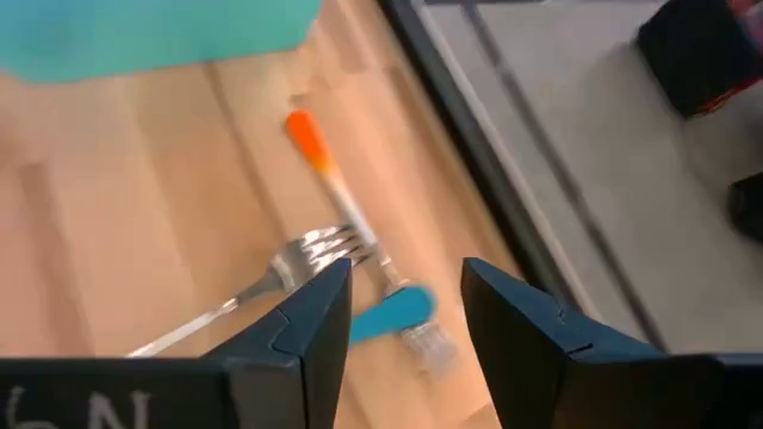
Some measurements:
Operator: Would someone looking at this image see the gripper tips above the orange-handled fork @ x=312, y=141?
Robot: no
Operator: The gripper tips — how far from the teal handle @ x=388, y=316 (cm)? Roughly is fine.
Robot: 11 centimetres
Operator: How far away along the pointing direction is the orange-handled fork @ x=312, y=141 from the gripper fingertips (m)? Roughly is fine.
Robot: 0.14 metres
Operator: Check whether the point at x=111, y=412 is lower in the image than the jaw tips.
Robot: yes
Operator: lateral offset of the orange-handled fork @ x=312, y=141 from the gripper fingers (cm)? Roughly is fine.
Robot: left by 5 centimetres
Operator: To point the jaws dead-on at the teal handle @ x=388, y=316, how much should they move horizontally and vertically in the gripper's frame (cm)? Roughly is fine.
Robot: left by 1 centimetre / down by 7 centimetres
